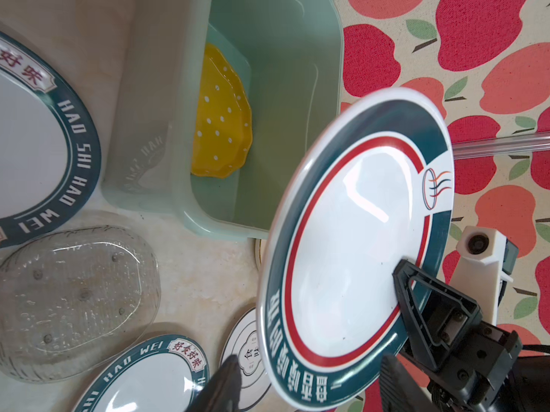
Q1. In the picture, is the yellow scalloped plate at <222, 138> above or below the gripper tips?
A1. above

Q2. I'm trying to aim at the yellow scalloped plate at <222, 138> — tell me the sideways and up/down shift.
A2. 0.145 m to the left, 0.013 m up

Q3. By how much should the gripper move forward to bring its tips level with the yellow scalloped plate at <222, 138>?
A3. 0.383 m

